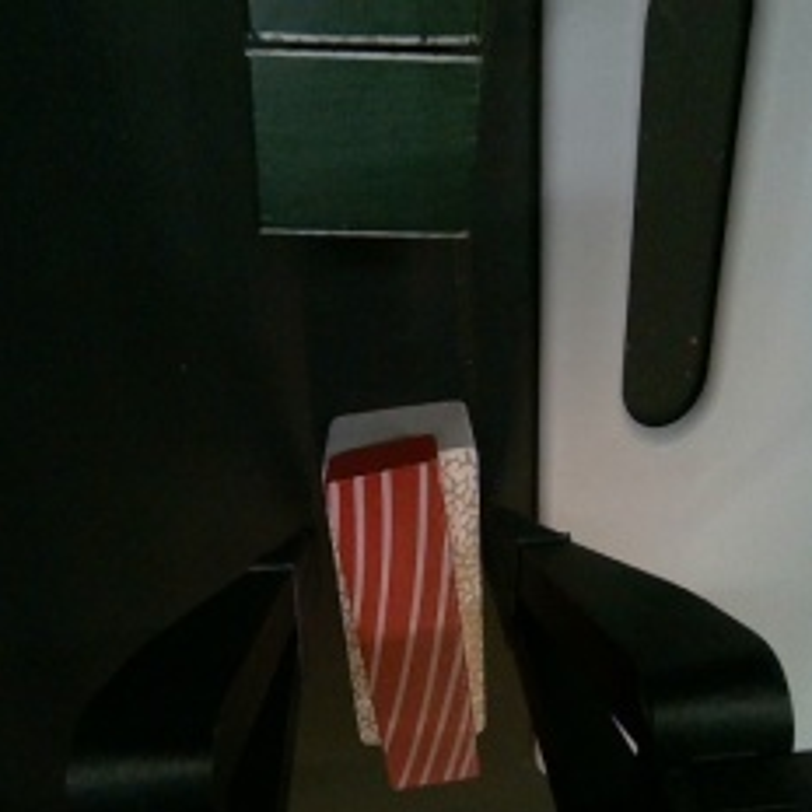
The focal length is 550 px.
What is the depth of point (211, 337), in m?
0.135
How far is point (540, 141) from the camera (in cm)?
11.7
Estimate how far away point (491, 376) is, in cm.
13.5
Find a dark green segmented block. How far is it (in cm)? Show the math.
Position in the image: (348, 141)
Edge pixels: (258, 140), (475, 145)
Apparent span = √((475 - 258)² + (145 - 140)²) = 217 px
True span ≈ 3.8 cm
Depth = focal length · true span / apparent span = 550 · 3.8 / 217 = 9.6 cm
